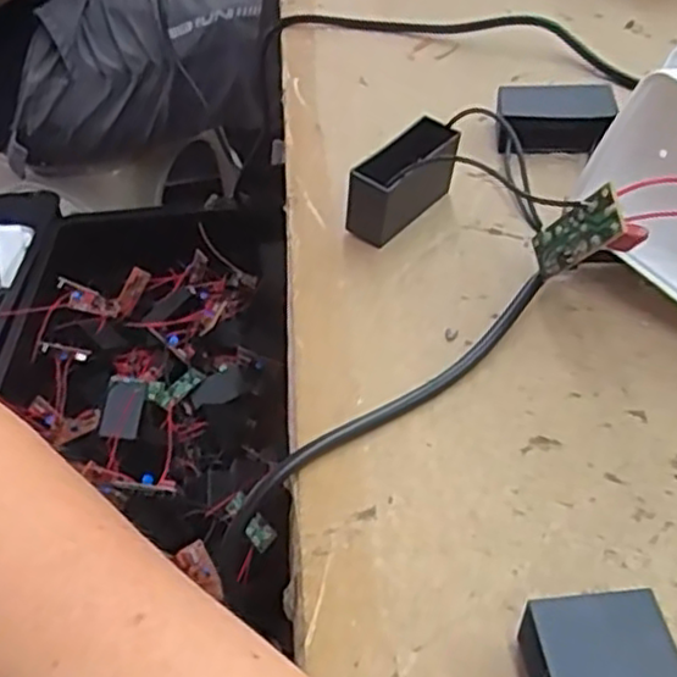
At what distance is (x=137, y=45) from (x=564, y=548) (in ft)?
2.674

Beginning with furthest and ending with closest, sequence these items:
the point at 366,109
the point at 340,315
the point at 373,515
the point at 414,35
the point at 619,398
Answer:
the point at 414,35 > the point at 366,109 > the point at 340,315 > the point at 619,398 > the point at 373,515

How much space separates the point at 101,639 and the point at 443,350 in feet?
0.500

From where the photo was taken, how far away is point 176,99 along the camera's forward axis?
2.958ft

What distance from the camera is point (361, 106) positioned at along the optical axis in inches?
15.72

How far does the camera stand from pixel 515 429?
0.239 meters

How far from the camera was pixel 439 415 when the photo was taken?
0.805 ft

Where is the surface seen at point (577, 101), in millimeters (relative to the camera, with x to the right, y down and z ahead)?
(100, -99, 340)

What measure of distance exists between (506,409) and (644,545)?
5.6cm

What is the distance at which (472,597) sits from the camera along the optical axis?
0.201 meters

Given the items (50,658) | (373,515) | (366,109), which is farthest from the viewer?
(366,109)

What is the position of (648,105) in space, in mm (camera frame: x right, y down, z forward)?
(95, -71, 250)

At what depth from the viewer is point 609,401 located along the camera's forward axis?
9.61 inches

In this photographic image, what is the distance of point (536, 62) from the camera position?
41.8cm

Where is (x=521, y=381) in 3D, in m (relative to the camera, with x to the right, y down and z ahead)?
(0.057, 0.013, 0.253)

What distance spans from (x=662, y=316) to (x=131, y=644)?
204 mm

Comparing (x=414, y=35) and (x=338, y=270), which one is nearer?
(x=338, y=270)

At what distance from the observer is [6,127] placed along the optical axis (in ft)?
3.220

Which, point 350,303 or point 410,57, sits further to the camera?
point 410,57

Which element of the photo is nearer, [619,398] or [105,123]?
[619,398]

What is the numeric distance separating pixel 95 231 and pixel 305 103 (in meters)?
0.487

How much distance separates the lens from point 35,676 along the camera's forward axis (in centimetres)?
14.1

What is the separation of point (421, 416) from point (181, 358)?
0.476 m
